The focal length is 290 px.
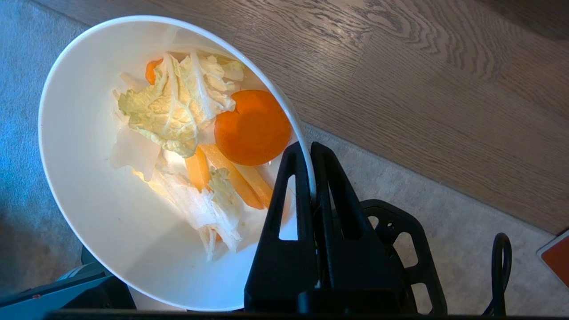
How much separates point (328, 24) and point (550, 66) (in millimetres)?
546

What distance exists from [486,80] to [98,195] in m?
0.840

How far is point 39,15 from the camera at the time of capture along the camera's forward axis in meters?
0.723

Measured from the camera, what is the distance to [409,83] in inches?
28.07

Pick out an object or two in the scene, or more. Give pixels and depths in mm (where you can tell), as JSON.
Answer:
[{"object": "scraps", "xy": [200, 133]}, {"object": "dish", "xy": [88, 178], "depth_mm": 143}]

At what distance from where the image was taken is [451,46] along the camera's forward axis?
68.5 centimetres

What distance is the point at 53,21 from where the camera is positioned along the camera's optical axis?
2.377 ft

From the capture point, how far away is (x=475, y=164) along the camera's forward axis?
0.752 m

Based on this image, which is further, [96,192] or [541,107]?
[541,107]

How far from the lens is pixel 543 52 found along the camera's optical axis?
2.211 feet

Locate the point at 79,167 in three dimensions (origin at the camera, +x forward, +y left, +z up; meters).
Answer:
(0.139, 0.102, -0.003)

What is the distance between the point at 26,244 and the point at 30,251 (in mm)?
25

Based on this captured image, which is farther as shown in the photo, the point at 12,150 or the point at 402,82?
the point at 12,150

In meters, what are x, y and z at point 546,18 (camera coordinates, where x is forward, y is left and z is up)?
(0.656, -0.605, 0.333)

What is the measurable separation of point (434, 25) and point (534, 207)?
56.3cm

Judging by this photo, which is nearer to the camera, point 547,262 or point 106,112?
point 106,112

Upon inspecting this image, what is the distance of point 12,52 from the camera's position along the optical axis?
75.1 cm

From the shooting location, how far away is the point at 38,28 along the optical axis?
2.400 feet
